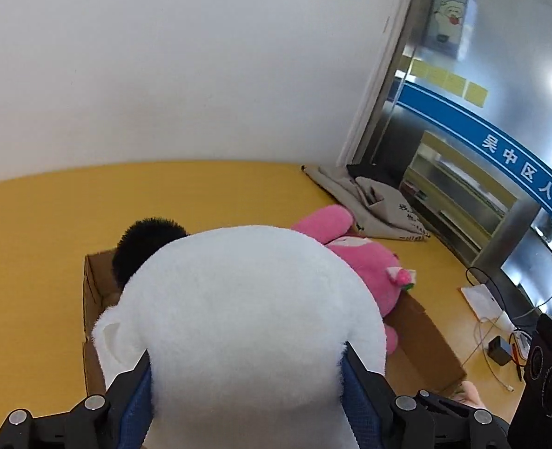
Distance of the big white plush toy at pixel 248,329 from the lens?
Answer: Around 97mm.
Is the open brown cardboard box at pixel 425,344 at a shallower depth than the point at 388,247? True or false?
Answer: True.
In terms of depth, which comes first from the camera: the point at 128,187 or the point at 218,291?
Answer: The point at 218,291.
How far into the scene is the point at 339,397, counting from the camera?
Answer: Around 95mm.
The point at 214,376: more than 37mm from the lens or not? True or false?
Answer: True.
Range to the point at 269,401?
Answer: Around 87mm.
